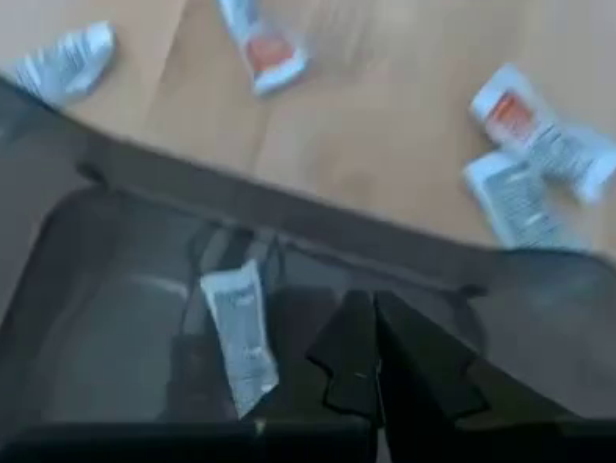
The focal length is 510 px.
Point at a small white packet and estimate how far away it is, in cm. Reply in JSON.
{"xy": [576, 157], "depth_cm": 20.1}
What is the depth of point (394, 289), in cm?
19.1
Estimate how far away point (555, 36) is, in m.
0.214
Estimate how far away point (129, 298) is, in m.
0.186
